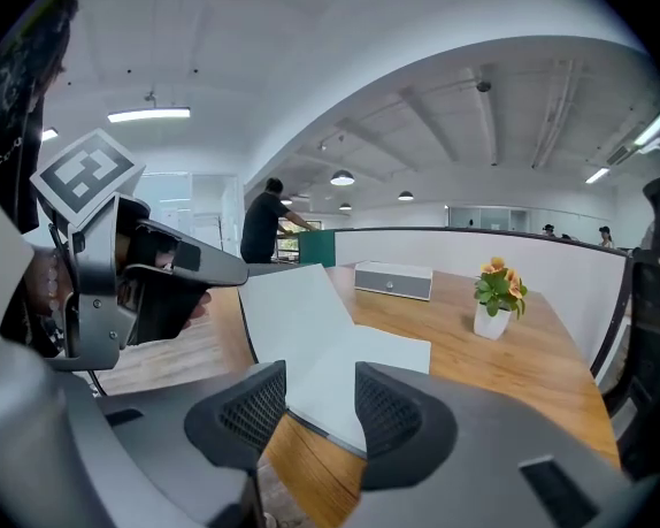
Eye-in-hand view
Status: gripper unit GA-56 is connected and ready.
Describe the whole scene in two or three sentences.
A wide-angle view shows a wooden desk in an office, with pale flat sheets, a white and grey box and a potted plant with orange flowers on it. Dark gripper jaws fill the foreground, and another gripper device with a black-and-white square marker is on the left. Behind a low partition, a person in dark clothes stands in the room and others are farther back.
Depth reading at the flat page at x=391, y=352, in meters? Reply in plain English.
0.25 m or so.
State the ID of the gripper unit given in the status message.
GA-56
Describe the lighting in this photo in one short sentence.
The room is brightly and fairly evenly lit, with ceiling lights switched on.
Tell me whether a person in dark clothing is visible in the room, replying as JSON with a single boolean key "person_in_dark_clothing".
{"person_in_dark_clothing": true}
